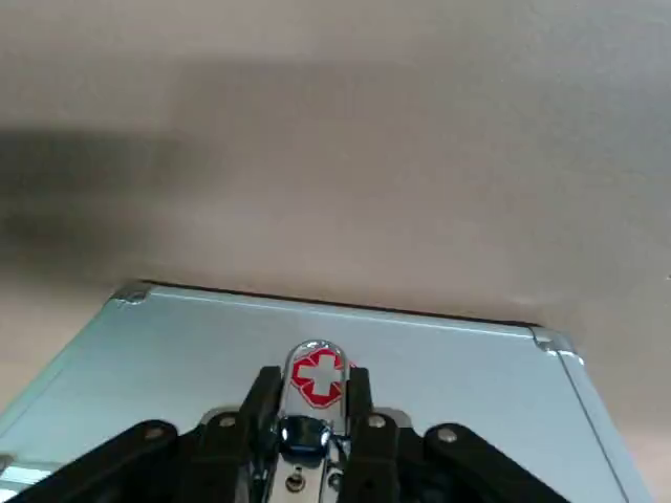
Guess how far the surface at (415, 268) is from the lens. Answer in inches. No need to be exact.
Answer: 8 inches
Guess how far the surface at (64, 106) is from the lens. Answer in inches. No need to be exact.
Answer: 7 inches
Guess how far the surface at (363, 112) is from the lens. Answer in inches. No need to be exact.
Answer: 7 inches
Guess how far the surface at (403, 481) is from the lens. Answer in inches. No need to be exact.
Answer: 3 inches
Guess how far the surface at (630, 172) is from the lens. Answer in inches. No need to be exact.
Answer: 7 inches
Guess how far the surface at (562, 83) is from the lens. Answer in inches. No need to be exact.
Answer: 6 inches
